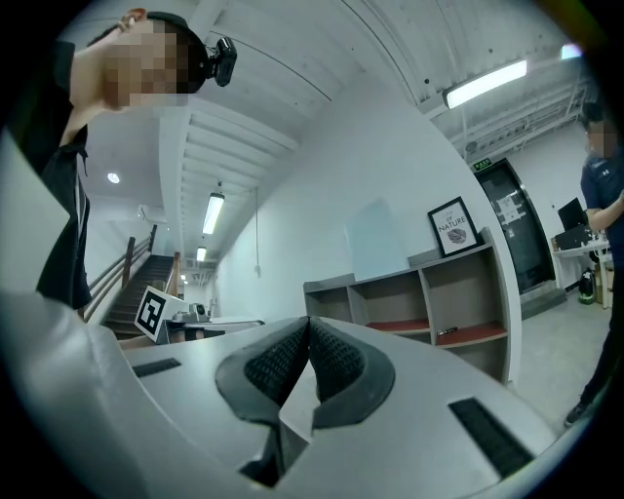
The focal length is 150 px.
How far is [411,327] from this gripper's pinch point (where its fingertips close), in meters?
0.558

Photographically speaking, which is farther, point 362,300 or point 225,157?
point 225,157

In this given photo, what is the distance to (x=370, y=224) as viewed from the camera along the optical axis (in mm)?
632

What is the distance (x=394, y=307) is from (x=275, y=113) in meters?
1.850

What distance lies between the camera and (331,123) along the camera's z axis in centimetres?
103.0

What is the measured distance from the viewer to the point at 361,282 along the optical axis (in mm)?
604

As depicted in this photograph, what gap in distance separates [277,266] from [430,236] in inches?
48.56

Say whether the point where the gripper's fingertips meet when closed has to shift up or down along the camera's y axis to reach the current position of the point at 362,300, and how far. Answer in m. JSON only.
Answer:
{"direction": "down", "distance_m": 0.210}

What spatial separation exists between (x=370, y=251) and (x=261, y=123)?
1432 mm

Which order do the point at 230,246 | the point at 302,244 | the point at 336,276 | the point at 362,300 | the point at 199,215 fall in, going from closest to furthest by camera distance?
1. the point at 362,300
2. the point at 336,276
3. the point at 302,244
4. the point at 199,215
5. the point at 230,246

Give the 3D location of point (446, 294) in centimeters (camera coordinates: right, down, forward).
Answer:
(52.9, 18.9, 45.1)

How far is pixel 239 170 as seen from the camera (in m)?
1.744

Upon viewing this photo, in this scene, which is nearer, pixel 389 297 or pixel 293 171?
pixel 389 297

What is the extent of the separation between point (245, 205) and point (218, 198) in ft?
2.616

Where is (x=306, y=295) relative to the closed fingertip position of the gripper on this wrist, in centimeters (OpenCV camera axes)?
(-2.9, 23.6, 74.3)

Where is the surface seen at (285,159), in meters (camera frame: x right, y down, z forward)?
(-0.318, -1.018, 1.542)

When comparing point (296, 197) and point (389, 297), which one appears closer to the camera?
point (389, 297)

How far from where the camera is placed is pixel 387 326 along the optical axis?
542 millimetres

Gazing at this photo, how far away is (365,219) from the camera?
65.3 cm

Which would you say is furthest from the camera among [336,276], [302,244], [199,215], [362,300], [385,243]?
[199,215]

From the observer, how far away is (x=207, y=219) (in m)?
2.021

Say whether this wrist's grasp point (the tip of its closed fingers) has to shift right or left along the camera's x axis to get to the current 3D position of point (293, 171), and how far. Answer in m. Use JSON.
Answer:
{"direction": "left", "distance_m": 0.180}

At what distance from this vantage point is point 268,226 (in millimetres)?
1634

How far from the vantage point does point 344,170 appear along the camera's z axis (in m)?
0.895

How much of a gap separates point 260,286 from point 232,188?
1544 millimetres

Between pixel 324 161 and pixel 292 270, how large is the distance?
91.3 centimetres

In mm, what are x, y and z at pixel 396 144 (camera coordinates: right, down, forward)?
(453, -556, 640)
